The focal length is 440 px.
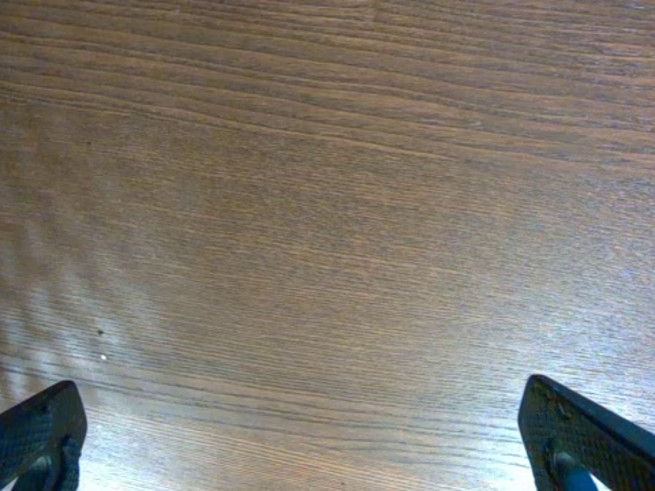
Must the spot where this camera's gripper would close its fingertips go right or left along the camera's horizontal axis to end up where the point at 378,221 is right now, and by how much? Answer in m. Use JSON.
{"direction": "right", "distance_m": 0.030}

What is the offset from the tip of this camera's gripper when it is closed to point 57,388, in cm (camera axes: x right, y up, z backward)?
(-4.8, 0.5, 0.9)

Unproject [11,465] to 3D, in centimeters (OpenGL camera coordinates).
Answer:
(-5.4, -3.7, -7.2)

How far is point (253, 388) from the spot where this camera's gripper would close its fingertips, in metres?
0.162

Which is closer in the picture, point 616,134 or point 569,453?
point 569,453

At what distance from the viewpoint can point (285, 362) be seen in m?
0.239

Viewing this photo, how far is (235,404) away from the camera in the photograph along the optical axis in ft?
0.822

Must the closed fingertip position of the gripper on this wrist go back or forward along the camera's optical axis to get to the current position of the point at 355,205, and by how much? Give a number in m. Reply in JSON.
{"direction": "forward", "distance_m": 0.115}

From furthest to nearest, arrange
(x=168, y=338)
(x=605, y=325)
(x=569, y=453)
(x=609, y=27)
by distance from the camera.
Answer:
(x=168, y=338) → (x=605, y=325) → (x=609, y=27) → (x=569, y=453)

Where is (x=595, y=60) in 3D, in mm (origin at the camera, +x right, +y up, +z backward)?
(108, 75, -183)

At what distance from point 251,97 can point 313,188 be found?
5.0cm

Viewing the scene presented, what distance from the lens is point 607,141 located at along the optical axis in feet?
0.627

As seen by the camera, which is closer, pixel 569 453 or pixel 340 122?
pixel 569 453

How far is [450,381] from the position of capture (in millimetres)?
231

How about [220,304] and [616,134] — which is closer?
[616,134]

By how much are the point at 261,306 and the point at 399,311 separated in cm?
7.1

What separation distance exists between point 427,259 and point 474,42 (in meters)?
0.096

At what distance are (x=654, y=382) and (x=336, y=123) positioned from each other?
19.7cm

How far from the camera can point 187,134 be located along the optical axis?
209 millimetres

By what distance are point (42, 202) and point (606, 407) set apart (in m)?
0.308

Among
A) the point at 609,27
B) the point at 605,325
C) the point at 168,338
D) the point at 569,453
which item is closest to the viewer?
the point at 569,453

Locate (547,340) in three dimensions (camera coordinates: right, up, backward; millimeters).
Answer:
(106, -46, -219)

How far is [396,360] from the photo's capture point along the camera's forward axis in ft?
0.758

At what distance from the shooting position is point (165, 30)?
0.647 ft

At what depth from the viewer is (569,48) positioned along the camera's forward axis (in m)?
0.183

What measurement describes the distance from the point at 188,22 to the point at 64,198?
0.367ft

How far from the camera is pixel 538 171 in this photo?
0.648ft
